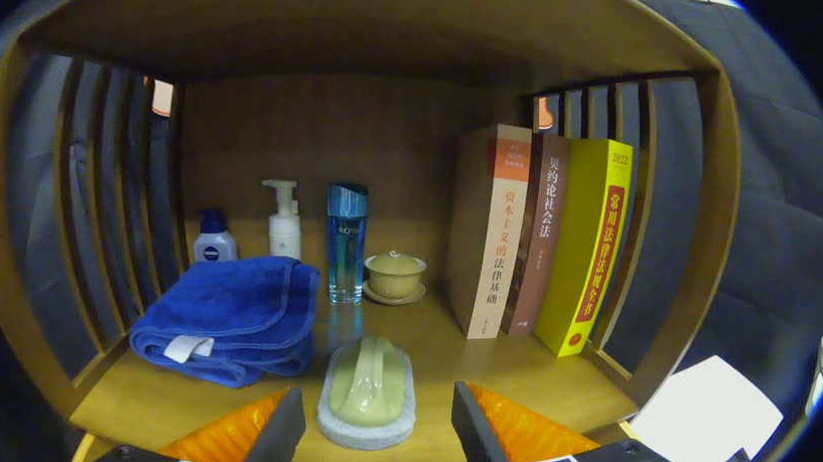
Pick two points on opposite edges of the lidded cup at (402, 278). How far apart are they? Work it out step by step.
Real size ~ 7.2 cm
Edges: (367, 277), (422, 279)
Size in the image = sqrt((422 - 367)**2 + (279 - 277)**2) = 55 px
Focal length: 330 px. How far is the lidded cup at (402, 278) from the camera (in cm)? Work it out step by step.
Distance from the camera = focal length * real size / size in the image = 330 * 7.2 / 55 = 43.2 cm
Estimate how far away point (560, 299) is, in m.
0.328
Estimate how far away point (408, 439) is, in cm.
22.0
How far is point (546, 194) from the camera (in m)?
0.315
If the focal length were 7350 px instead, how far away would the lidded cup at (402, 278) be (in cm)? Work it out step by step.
Distance from the camera = focal length * real size / size in the image = 7350 * 7.2 / 55 = 962.2 cm
